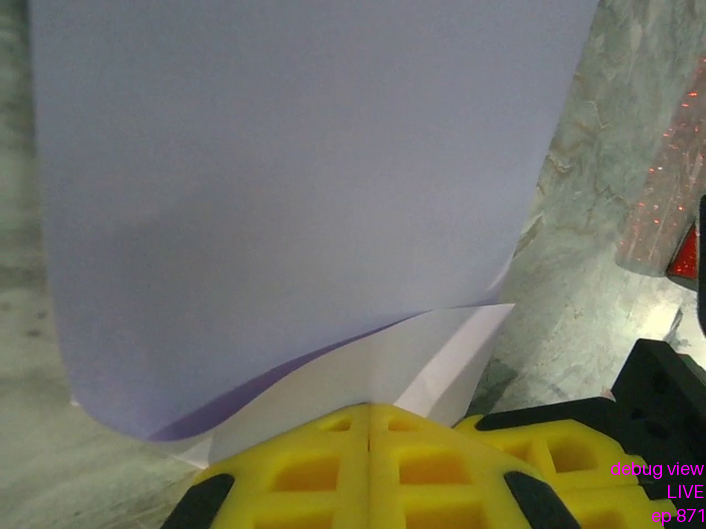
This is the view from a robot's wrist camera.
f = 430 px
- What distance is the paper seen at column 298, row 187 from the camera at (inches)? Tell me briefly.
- 2.4 inches from the camera.
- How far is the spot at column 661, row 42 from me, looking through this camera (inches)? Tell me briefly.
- Close to 5.8 inches.
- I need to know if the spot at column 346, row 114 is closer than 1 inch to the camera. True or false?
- False.
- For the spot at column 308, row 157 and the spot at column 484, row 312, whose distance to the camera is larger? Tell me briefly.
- I'd go with the spot at column 484, row 312.
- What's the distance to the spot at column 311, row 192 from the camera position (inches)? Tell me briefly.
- Around 2.5 inches.
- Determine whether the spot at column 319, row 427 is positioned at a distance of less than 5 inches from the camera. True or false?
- True.
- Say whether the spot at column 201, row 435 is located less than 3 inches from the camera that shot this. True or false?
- True.
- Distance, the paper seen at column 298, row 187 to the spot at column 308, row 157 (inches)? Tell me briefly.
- It comes to 0.2 inches.
